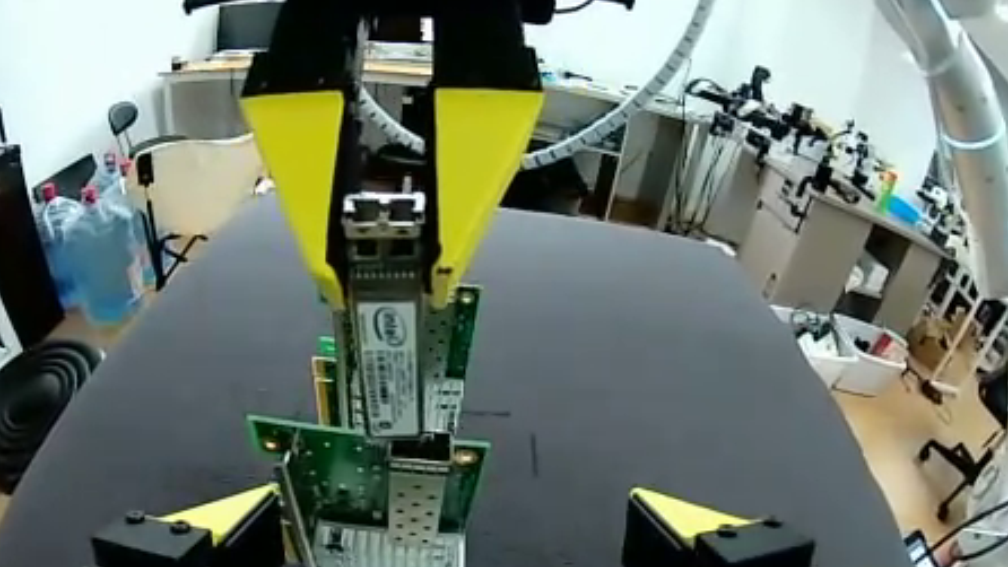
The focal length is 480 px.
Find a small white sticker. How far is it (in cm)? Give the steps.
Location: (387, 321)
Edges: (360, 370), (417, 368)
Size in the image = sqrt((417 - 360)^2 + (370 - 368)^2) = 57 px
Physical size ≈ 1.3 cm
Depth = focal length * physical size / size in the image = 480 * 1.3 / 57 = 10.9 cm
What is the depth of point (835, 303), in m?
1.601
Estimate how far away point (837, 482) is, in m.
0.291
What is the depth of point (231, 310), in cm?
39.5
